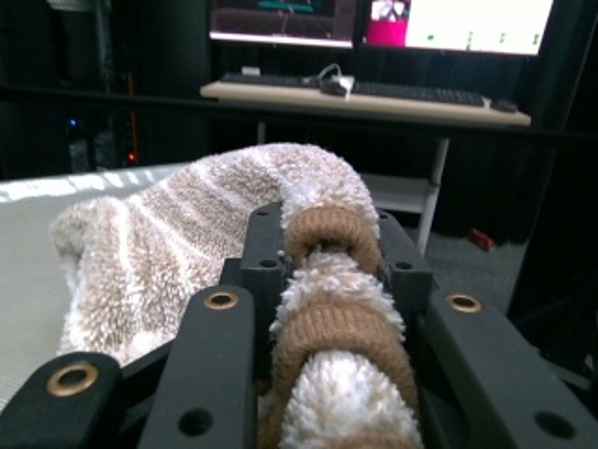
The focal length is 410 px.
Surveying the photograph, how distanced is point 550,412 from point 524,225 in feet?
7.315

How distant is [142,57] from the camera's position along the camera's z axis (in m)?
1.785

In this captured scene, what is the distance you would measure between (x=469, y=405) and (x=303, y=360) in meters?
0.025

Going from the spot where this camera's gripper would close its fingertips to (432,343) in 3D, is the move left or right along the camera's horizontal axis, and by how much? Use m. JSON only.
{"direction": "right", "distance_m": 0.018}

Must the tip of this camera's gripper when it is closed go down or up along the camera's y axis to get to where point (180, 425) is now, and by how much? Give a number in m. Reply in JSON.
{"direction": "down", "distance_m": 0.018}

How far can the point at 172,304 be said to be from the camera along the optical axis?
0.116 m

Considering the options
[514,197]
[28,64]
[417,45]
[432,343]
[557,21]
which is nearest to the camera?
[432,343]

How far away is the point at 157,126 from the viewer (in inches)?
68.56

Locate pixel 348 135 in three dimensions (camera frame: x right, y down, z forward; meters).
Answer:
(0.218, -0.395, 1.817)

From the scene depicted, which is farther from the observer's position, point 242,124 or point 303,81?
point 242,124

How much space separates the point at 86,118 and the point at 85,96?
2.854 ft

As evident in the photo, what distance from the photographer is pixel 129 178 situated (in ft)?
1.002

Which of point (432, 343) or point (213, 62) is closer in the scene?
point (432, 343)

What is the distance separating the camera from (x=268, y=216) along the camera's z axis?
10.7cm

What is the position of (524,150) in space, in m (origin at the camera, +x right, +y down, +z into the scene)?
(1.009, -0.331, 1.849)

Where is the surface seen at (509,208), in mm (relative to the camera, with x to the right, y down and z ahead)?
(1011, -77, 1986)

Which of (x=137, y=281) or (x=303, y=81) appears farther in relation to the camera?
(x=303, y=81)

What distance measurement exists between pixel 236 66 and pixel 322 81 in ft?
1.271

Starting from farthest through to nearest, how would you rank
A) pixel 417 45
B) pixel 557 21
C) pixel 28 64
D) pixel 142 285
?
pixel 557 21, pixel 417 45, pixel 28 64, pixel 142 285

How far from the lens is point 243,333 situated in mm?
65

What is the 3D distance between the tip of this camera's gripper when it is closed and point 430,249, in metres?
1.978

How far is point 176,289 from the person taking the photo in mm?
122

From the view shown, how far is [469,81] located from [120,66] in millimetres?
1513

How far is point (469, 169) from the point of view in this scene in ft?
6.340

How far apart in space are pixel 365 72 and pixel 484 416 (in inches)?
73.27

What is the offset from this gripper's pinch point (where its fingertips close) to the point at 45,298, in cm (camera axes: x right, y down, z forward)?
(-12.7, 2.9, 7.7)

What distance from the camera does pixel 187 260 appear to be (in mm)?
135
